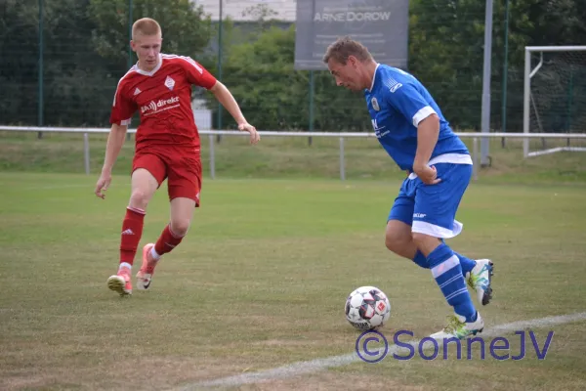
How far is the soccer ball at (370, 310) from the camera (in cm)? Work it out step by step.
Opposite edges: (344, 308), (390, 308)
Physical size ≈ 26.8 cm
Size in the image = 390 - 344 = 46 px
Focal length ≈ 1880 px
Depth = focal length · physical size / size in the image = 1880 · 26.8 / 46 = 1095.3 cm
